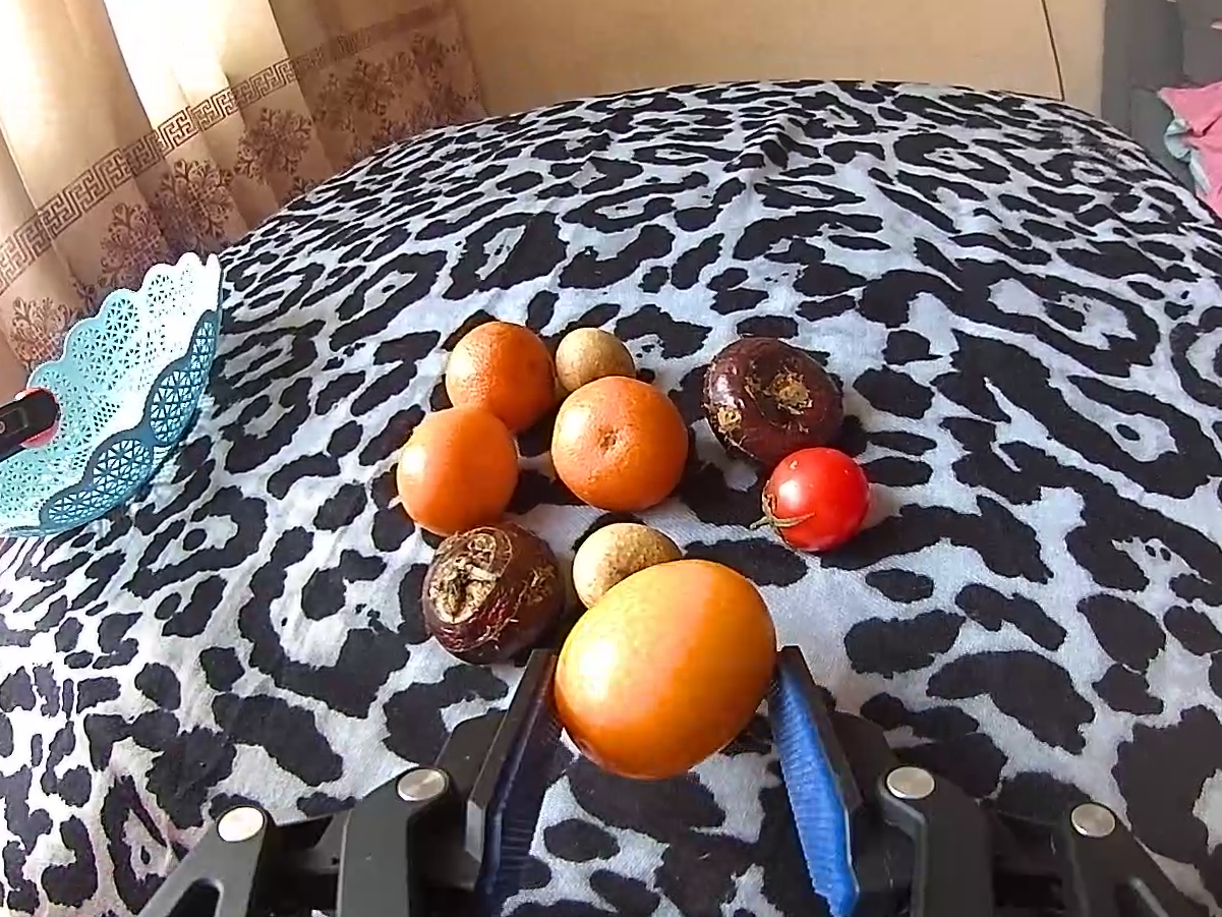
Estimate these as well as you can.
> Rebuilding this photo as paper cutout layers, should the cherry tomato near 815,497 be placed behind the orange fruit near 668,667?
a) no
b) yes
b
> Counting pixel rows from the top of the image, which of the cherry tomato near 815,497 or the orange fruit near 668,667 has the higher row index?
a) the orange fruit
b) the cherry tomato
a
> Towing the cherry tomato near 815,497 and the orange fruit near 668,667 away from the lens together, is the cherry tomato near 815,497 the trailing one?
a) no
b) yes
a
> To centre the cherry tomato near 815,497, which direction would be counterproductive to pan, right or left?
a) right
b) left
b
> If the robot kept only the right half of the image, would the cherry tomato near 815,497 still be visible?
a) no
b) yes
b
